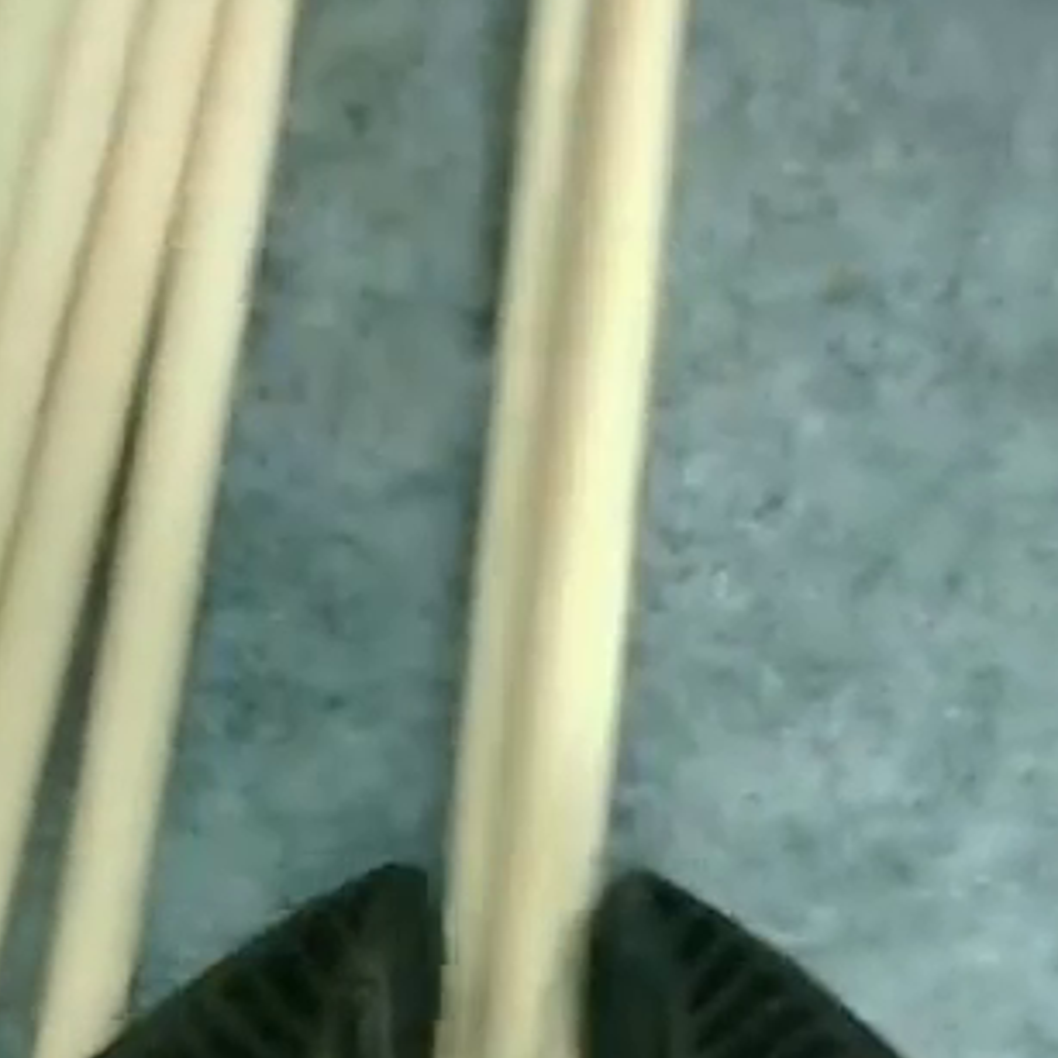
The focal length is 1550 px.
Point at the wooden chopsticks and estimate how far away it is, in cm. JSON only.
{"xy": [563, 325], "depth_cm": 11.4}
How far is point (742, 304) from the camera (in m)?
0.118
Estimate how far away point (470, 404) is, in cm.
11.7
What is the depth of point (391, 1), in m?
0.114
